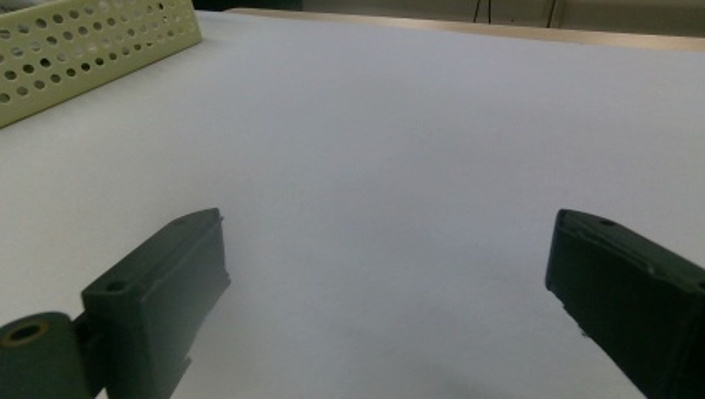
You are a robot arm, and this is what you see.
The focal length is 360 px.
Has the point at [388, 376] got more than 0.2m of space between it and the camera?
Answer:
No.
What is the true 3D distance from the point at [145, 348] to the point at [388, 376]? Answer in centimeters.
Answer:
9.6cm.
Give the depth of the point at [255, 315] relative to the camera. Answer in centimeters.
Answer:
15.8cm.
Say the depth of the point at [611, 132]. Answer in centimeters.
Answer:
23.1cm.
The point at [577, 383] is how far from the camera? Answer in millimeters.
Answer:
125mm.
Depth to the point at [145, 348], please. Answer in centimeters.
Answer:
6.1cm.
